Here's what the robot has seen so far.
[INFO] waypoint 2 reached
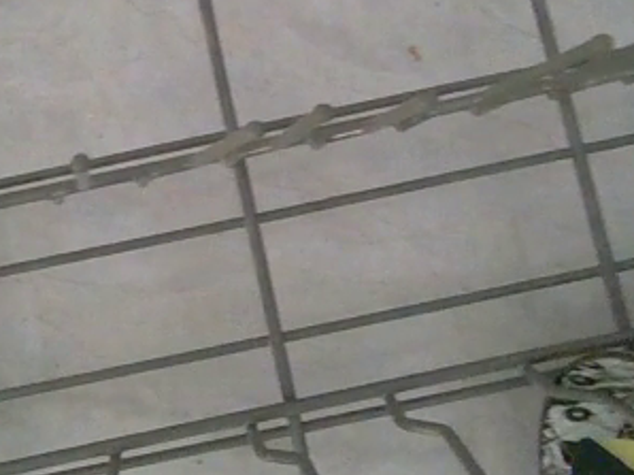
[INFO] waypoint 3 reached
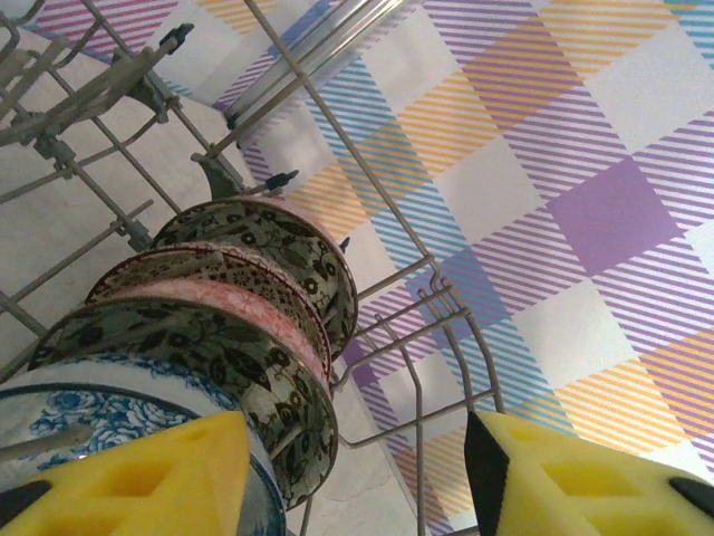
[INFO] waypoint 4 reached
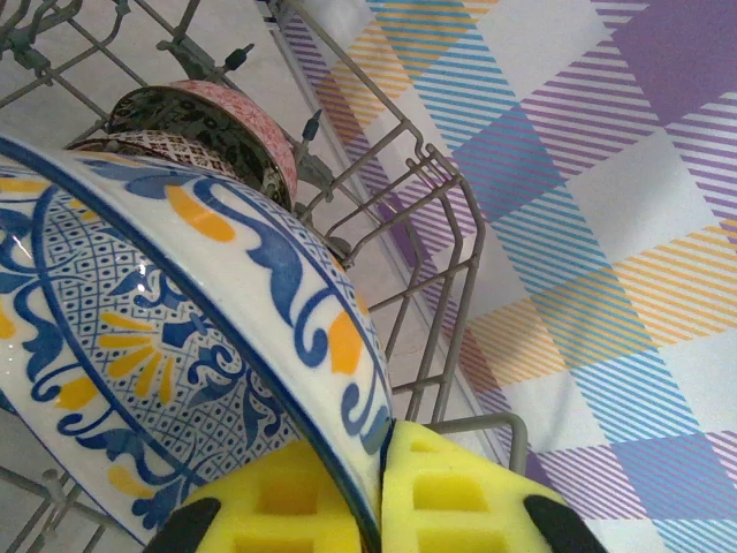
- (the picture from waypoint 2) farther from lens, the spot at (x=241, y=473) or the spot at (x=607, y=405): The spot at (x=241, y=473)
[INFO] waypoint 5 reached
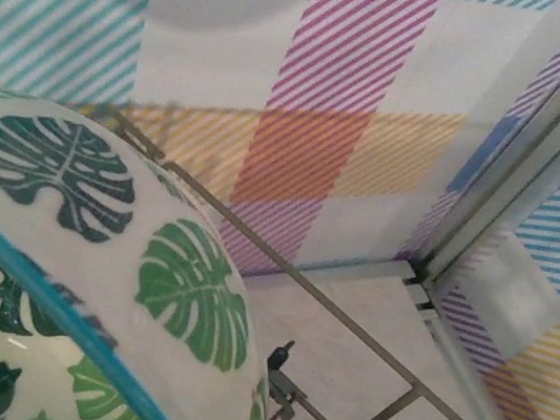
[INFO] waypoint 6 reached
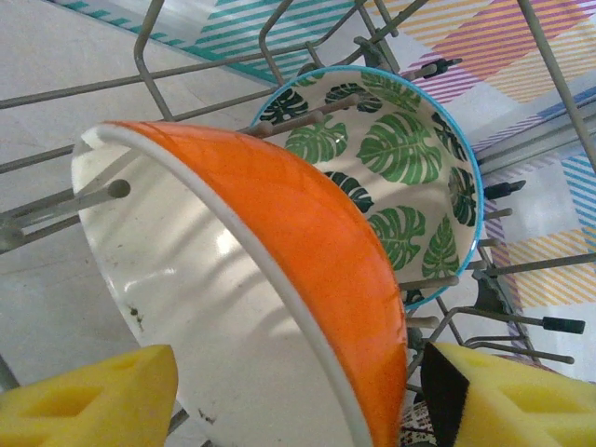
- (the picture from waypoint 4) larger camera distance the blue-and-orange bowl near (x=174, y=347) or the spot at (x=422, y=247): The spot at (x=422, y=247)
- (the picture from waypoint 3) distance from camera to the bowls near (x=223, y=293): 5.9 inches
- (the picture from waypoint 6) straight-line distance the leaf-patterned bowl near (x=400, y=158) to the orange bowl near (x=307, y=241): 5.5 inches
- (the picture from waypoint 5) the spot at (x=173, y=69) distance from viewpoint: 12.4 inches
